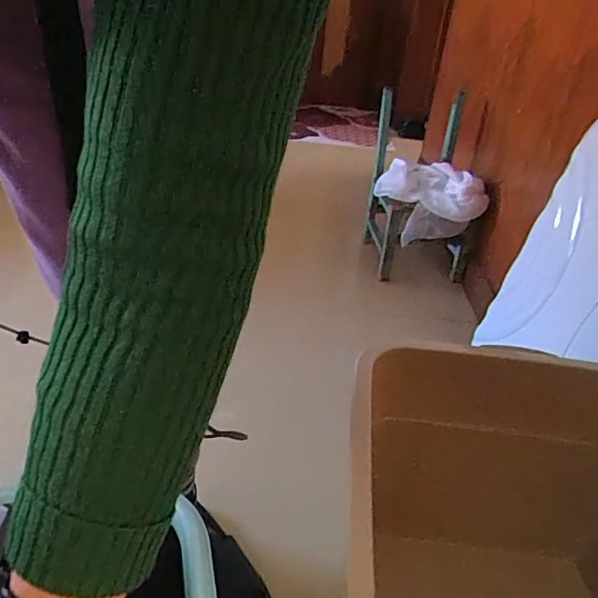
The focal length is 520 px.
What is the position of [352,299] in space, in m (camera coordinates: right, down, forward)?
(0.199, 0.002, 1.921)

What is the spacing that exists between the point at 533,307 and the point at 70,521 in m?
1.01

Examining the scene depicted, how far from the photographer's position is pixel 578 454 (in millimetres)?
832

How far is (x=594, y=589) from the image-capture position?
754mm

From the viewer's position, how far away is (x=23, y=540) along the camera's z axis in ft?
0.81

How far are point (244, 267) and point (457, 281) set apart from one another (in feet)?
4.74

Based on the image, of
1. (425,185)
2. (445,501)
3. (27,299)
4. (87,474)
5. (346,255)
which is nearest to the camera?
(87,474)

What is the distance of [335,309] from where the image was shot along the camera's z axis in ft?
6.44

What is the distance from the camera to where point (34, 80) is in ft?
1.35

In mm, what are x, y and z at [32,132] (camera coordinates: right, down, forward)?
(-218, -136, 426)

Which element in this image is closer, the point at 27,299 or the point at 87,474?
the point at 87,474

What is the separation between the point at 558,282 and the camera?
1.01 meters

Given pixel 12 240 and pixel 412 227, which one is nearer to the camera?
pixel 412 227

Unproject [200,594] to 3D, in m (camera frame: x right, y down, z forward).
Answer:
(-0.077, 0.229, 0.405)

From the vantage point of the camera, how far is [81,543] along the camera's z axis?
0.780 feet

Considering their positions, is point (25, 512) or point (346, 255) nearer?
point (25, 512)

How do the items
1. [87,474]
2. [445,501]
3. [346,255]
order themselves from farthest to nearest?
[346,255]
[445,501]
[87,474]

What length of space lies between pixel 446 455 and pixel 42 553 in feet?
2.95

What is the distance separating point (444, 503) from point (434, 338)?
2.017 feet

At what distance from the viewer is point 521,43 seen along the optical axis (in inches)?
53.52

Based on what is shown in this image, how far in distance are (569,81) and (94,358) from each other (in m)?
1.22

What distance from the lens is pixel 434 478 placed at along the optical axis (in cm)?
103.9

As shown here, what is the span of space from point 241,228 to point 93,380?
99 mm
